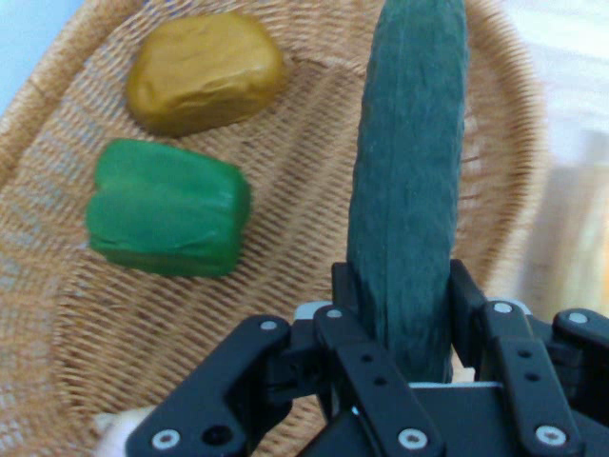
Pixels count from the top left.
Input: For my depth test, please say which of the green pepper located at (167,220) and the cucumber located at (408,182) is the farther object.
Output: the green pepper
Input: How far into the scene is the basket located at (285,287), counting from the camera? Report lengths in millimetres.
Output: 335 millimetres
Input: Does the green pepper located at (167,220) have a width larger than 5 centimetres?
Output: yes
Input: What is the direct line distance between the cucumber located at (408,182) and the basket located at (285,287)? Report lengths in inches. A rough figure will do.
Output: 7 inches
